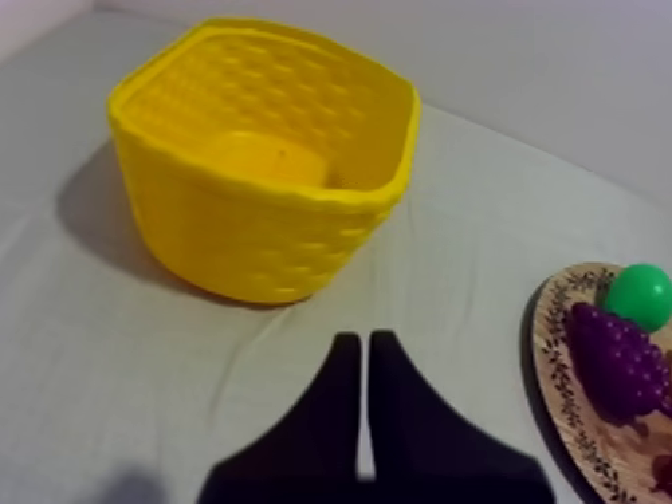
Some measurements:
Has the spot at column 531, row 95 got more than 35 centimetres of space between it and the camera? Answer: yes
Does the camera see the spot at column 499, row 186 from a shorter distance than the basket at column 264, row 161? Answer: no
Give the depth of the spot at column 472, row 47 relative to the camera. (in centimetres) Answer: roughly 63.6 centimetres
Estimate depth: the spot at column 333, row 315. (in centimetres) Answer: roughly 38.3 centimetres
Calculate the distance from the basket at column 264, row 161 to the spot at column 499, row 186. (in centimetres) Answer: roughly 29.0 centimetres
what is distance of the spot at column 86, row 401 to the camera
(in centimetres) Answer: roughly 27.3 centimetres
